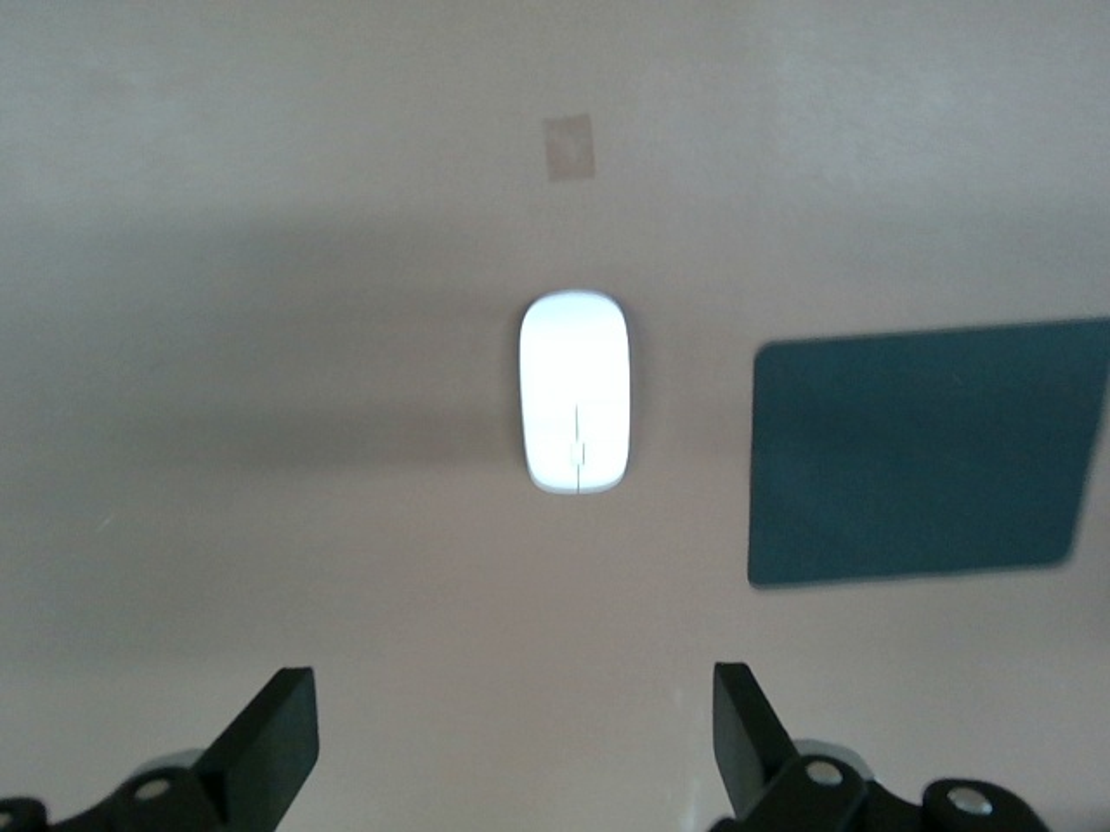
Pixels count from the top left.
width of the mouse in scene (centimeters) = 6
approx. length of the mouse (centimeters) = 12
